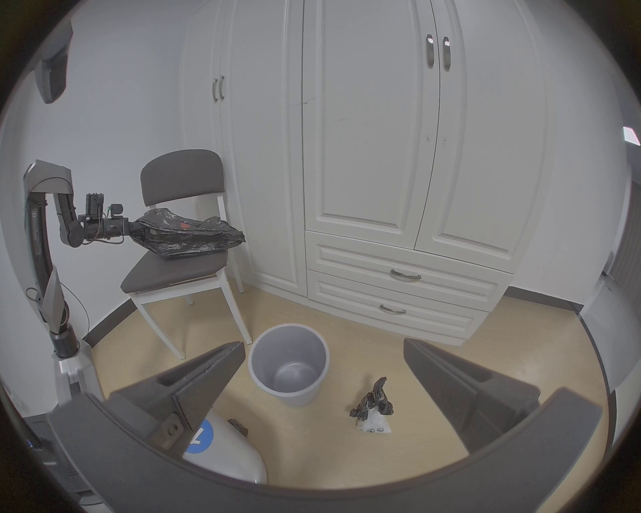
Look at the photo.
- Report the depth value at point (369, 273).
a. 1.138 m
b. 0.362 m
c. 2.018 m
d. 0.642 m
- d
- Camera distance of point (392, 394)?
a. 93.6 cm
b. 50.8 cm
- b
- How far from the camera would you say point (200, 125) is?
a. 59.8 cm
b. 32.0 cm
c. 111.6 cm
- a
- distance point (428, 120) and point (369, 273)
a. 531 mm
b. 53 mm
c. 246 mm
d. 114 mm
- a
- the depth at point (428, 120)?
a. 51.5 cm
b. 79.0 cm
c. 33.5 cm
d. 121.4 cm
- c
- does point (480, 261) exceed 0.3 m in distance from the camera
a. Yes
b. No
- a
